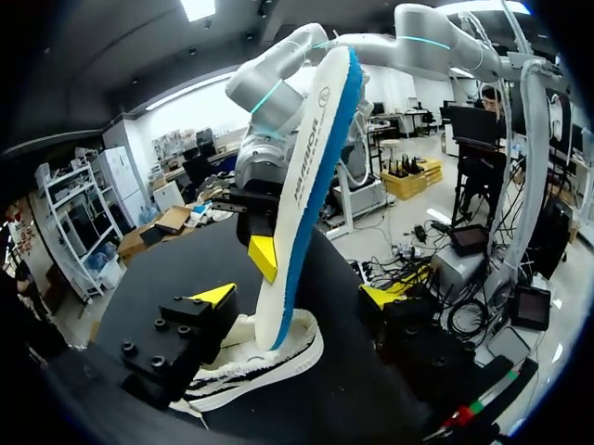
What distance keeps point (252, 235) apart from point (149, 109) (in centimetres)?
546.0

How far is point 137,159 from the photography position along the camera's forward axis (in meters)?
3.299

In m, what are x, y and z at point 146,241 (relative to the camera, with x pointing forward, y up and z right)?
(1.172, -0.186, -1.182)

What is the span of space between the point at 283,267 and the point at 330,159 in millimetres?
85

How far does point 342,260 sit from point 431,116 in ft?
22.365

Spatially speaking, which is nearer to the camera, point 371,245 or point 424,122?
point 371,245

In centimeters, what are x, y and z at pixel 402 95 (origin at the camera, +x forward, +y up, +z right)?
(439.0, 364.1, 306.4)

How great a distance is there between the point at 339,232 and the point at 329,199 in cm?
44.2

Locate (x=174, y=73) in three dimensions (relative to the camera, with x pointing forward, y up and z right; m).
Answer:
(2.772, 3.187, -2.765)

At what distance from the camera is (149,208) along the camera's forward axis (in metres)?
3.037

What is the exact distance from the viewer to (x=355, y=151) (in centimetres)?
176.3

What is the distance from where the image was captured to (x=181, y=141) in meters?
3.894

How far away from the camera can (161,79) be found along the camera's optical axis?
8.919 ft

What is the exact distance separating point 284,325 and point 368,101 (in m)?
1.694

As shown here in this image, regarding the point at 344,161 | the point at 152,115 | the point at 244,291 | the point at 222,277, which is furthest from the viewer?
the point at 152,115

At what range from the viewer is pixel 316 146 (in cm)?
9.0

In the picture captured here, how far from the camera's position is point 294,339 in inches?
8.46

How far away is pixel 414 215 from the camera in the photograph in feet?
5.345

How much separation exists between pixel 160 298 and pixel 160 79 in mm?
4914

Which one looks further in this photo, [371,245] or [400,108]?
[400,108]

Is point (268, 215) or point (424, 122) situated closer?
point (268, 215)

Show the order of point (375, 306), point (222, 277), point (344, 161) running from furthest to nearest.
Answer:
point (344, 161) → point (222, 277) → point (375, 306)

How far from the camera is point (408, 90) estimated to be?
435.9 cm
